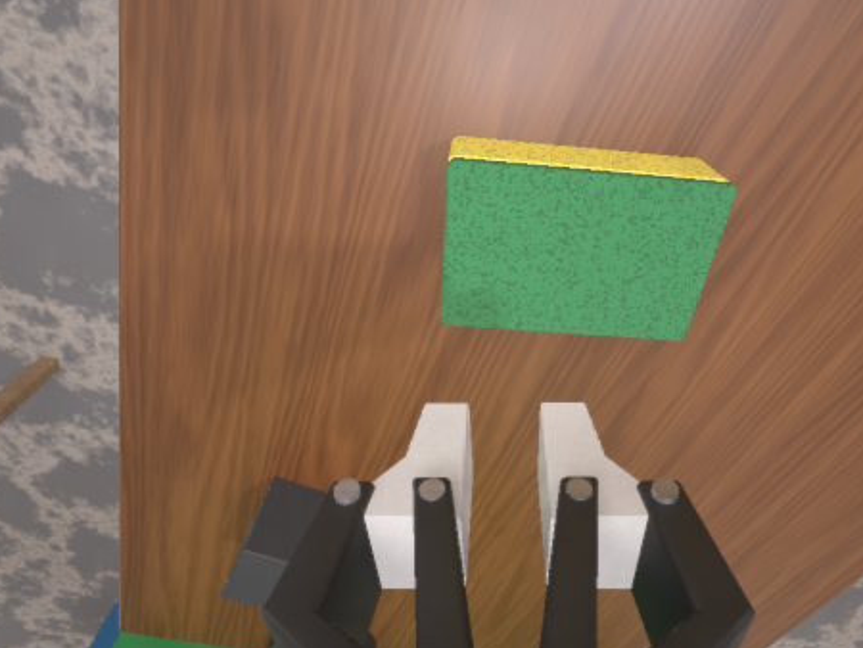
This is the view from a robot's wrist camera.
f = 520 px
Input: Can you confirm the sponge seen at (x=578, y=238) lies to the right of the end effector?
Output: Yes.
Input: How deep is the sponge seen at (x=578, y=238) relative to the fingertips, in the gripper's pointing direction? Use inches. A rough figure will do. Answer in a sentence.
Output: In the gripper's forward direction, the gap from the tips to the sponge seen at (x=578, y=238) measures 4 inches.
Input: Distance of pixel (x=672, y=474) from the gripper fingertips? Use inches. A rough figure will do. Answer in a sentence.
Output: Pixel (x=672, y=474) sits 10 inches from the gripper's fingertips.
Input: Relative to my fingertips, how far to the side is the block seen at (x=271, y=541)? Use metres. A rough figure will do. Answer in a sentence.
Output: Taken left-right from the claw, the block seen at (x=271, y=541) is located 0.13 metres left.
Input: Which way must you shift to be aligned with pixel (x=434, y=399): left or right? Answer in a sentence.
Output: In this image, pixel (x=434, y=399) sits on the gripper's left.
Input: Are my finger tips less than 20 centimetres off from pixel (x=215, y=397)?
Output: No.
